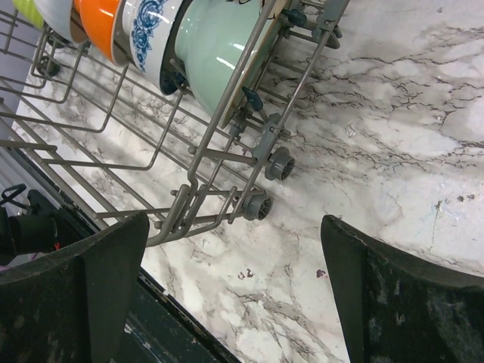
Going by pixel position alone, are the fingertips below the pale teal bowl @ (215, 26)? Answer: Yes.
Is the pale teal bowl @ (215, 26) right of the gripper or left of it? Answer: I'd say left.
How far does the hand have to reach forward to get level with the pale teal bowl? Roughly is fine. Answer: 129 mm along the approach axis.
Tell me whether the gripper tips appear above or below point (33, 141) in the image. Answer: In the image, the gripper tips are below point (33, 141).
